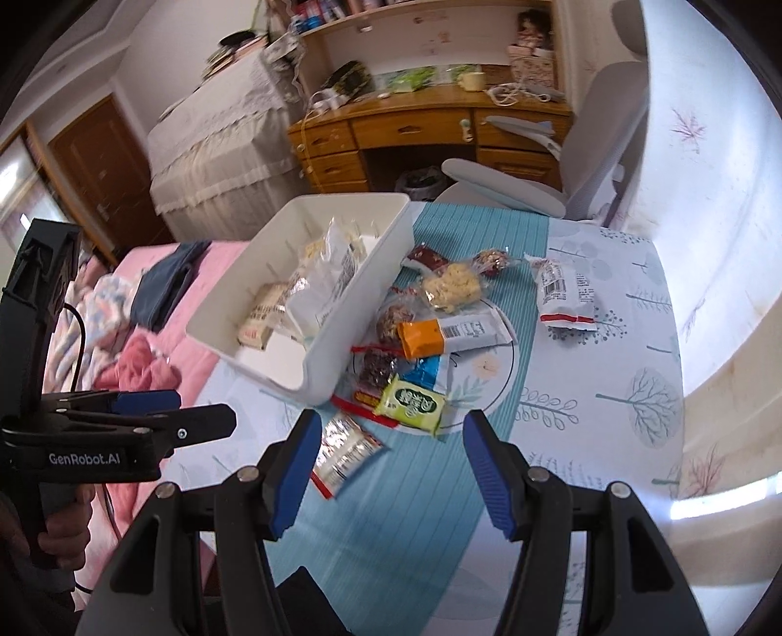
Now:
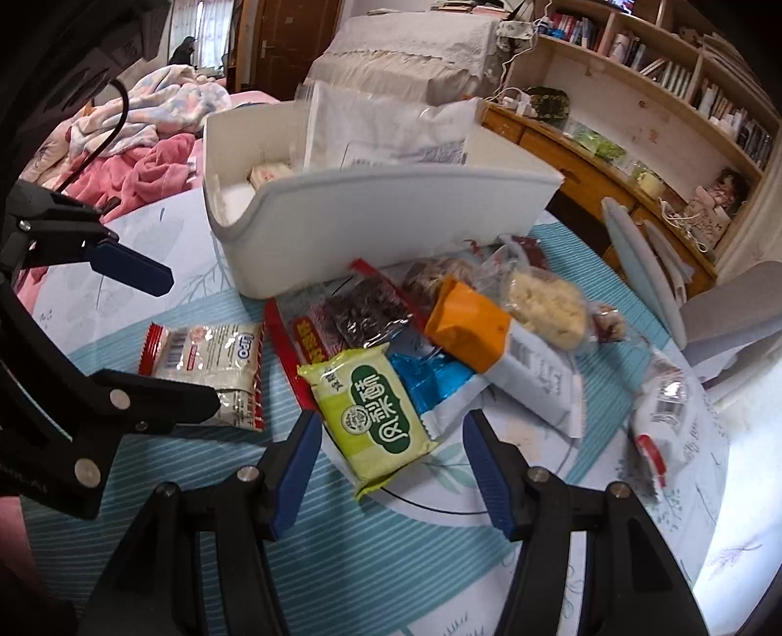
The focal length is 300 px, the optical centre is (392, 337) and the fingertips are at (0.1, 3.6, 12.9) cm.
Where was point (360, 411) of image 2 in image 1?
[410, 407]
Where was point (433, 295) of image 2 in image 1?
[397, 337]
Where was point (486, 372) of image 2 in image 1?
[444, 351]
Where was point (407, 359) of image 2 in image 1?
[409, 372]
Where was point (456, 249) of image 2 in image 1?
[386, 295]
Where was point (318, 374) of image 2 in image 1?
[383, 408]
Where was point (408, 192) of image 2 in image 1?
[349, 304]
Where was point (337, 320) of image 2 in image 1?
[370, 381]
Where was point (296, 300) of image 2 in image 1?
[345, 388]
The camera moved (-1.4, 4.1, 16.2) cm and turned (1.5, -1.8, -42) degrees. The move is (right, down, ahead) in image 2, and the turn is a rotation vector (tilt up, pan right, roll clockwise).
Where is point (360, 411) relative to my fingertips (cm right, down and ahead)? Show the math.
Match in image 1: (410, 407)
Lens distortion: small
With the camera's turn undone = (410, 407) rotated by (-1.5, 1.8, 42) degrees = (364, 412)
Shift in x = 364 - 360 = 4 px, too small to triangulate
Depth ~ 13.5 cm
Right of the camera = (x - centre x) * depth / focal length = (360 - 392) * 13.5 / 300 = -1.4 cm
Down from the camera = (y - centre y) * depth / focal length = (411 - 337) * 13.5 / 300 = 3.3 cm
Offset = (right, down, depth) - fingertips = (-1.4, 3.3, 13.5) - (0.1, 3.6, 12.9) = (-1.5, -0.3, 0.6) cm
Would closing now pinch that exact spot? maybe
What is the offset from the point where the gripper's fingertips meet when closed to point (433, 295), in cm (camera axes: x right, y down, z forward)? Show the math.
Match in image 1: (397, 337)
Lens distortion: small
With the camera's turn undone = (397, 337) rotated by (-1.5, 1.8, 42) degrees = (402, 351)
Shift in y = 351 - 295 = 56 px
Pixels from centre = 351 - 337 = 14 px
Depth = (focal length * move down - pixels from centre * move ahead) / shift = (300 * 4.1 - 14 * 16.2) / 56 = (1230 - 226.8) / 56 = 1003.2 / 56 = 17.9 cm
Right of the camera = (x - centre x) * depth / focal length = (433 - 392) * 17.9 / 300 = 2.4 cm
Down from the camera = (y - centre y) * depth / focal length = (295 - 337) * 17.9 / 300 = -2.5 cm
Offset = (right, down, depth) - fingertips = (2.4, -2.5, 17.9) - (0.1, 3.6, 12.9) = (2.3, -6.1, 5.0) cm
Would closing now pinch that exact spot? no
